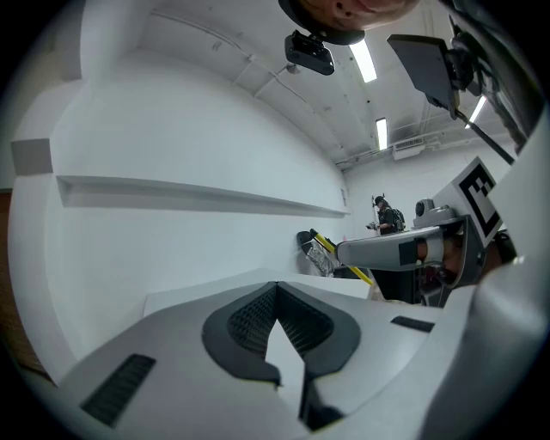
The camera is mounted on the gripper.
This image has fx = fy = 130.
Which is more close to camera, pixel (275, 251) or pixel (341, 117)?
Pixel (275, 251)

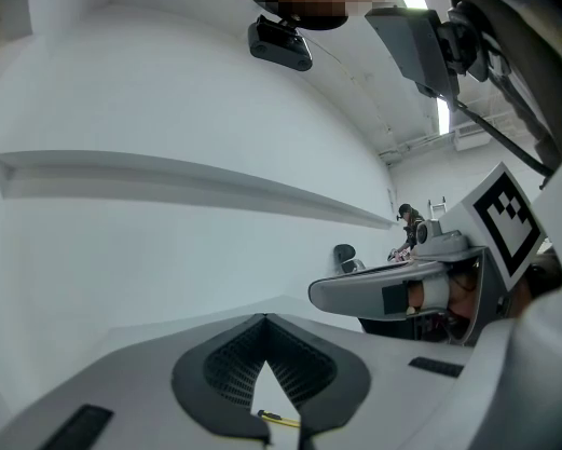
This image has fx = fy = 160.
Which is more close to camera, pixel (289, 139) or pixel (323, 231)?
Pixel (289, 139)

